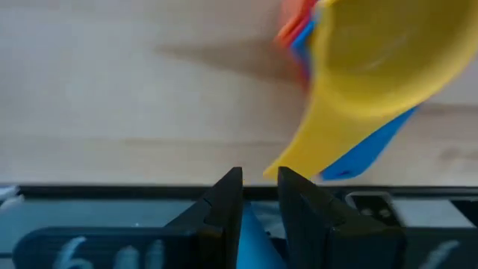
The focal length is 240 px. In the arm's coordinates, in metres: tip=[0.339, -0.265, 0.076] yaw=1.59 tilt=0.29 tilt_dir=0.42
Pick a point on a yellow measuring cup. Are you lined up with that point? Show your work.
Yellow measuring cup: pixel (393, 45)
Going straight down, the gripper lands at: (241, 97)
Error right in the image ≈ 0.076 m
Error up in the image ≈ 0.045 m
Image right, in the arm's axes = (cos(yaw), sin(yaw)) = (cos(1.59), sin(1.59)) = (-0.019, 1.000)
Image up, in the arm's axes = (-sin(yaw), cos(yaw)) = (-1.000, -0.019)
Move = error right · image right + error up · image up = 0.076 · (-0.019, 1.000) + 0.045 · (-1.000, -0.019) = (-0.046, 0.075) m
New position = tip + move = (0.339, -0.265) + (-0.046, 0.075) = (0.293, -0.190) m
Length of the move = √((-0.046)² + 0.075²) = 0.088 m
Lined up (within 0.02 m)? 0.088 ≥ 0.02, so no
